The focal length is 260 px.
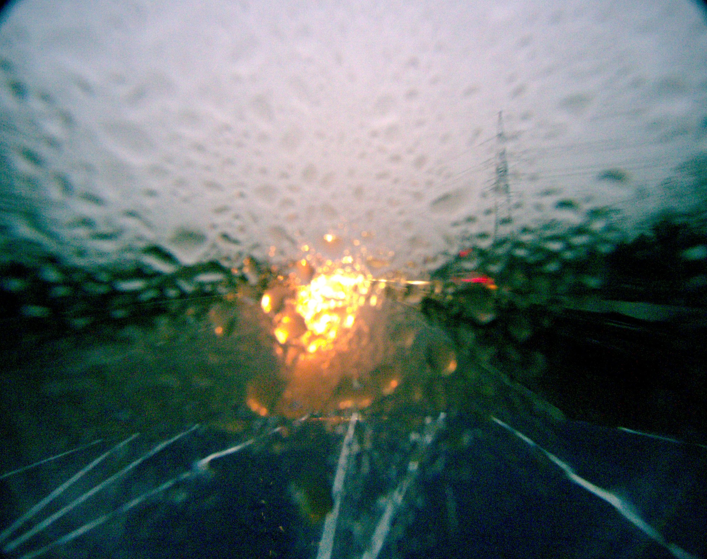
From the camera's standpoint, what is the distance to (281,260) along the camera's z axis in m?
58.4

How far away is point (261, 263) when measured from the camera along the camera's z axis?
47.8 m

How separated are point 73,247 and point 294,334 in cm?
1609

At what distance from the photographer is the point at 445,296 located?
11432 millimetres

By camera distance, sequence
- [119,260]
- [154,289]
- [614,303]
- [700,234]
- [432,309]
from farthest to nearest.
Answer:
1. [119,260]
2. [154,289]
3. [432,309]
4. [614,303]
5. [700,234]

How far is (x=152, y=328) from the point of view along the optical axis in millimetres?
10651

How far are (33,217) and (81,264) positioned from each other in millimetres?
17876

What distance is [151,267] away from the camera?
32.2 metres

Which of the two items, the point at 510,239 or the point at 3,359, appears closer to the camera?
the point at 510,239

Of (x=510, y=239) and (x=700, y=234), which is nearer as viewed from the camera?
(x=700, y=234)

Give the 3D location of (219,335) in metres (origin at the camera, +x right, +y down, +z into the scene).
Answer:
(-4.30, 1.80, 8.42)

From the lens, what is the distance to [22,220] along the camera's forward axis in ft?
49.3

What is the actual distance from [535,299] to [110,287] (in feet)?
132

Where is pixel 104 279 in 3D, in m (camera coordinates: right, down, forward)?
(-28.10, 0.08, 29.81)

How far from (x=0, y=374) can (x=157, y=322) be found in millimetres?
4952

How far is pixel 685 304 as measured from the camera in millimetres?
2954

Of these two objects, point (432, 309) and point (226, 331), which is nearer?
point (226, 331)

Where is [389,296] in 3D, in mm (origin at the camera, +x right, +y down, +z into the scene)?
(2946, 1369, 21442)

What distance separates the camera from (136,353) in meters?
6.63

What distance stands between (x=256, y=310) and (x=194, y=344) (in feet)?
26.5

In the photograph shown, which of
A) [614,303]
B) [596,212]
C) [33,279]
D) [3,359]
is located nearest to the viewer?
[614,303]

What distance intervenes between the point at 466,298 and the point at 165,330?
11577 millimetres

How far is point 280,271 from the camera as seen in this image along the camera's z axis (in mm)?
61097
